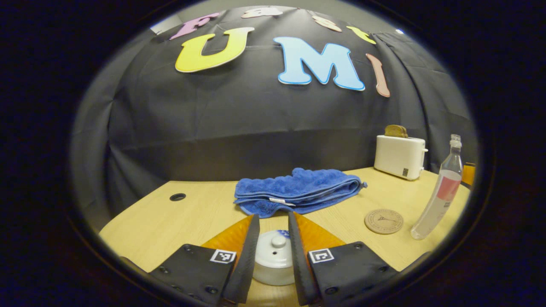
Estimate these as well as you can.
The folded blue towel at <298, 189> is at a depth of 0.33 m.
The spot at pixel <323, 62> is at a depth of 0.40 m.
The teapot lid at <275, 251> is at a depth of 0.09 m.
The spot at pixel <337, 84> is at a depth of 0.42 m.
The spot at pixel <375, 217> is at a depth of 0.20 m.
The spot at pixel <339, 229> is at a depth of 0.20 m.
